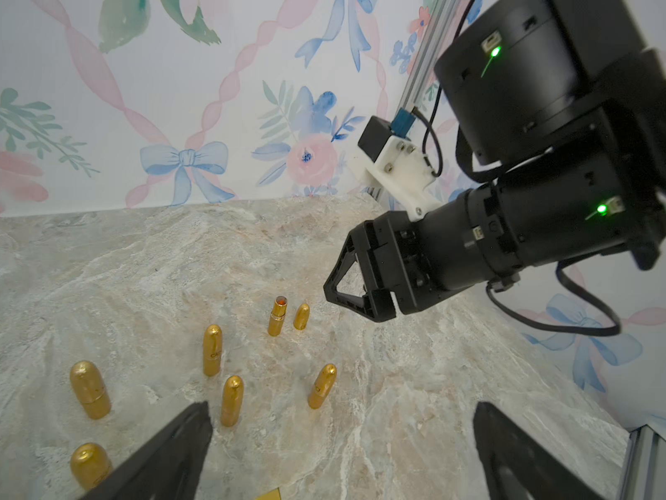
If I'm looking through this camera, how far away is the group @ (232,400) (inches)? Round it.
10 in
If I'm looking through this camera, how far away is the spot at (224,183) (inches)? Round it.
23 in
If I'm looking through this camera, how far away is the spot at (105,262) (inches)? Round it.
16 in
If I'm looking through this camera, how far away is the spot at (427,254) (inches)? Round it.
7 in
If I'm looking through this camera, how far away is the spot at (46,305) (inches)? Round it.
13 in
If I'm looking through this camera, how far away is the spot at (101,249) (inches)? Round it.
16 in
